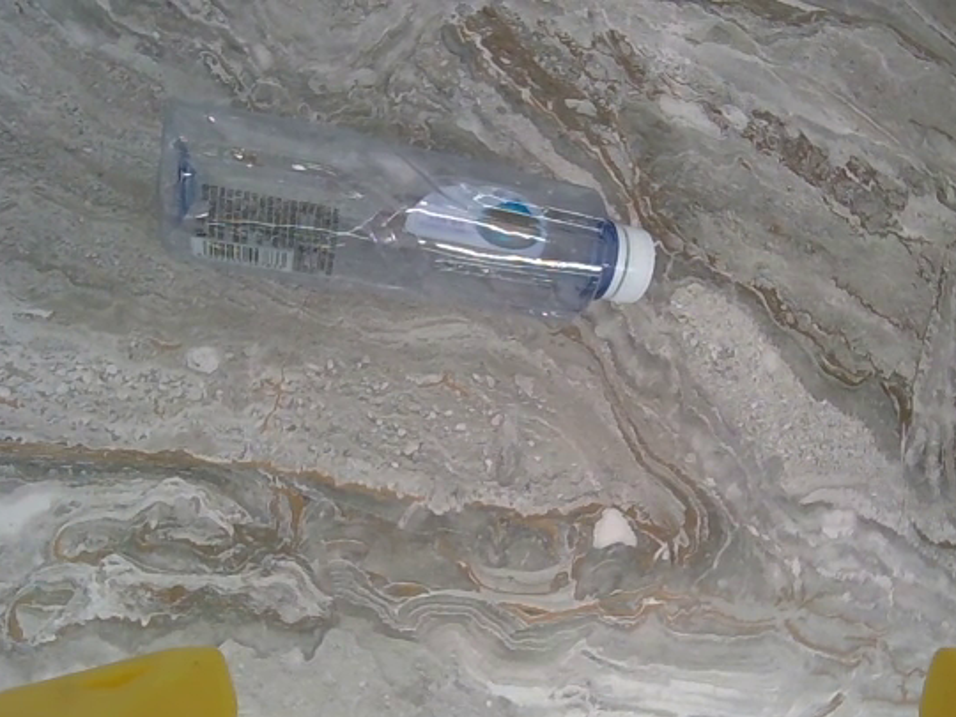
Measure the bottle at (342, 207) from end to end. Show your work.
True span ≈ 17.9 cm
Opposite edges: (159, 175), (654, 263)
Apparent span = √((654 - 159)² + (263 - 175)²) = 503 px
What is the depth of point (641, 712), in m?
0.304
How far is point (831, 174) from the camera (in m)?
0.398
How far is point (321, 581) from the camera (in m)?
0.260
